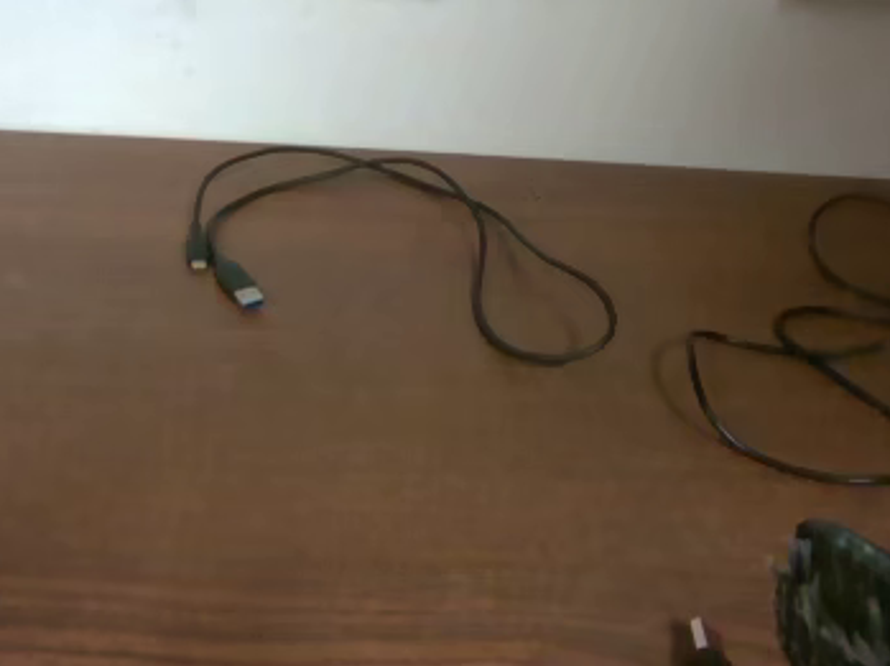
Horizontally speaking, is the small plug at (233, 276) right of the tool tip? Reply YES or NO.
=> NO
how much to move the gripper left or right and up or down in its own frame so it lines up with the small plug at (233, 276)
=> left by 0.09 meters, then down by 0.13 meters
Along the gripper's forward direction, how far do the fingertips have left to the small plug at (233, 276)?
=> 0.33 meters
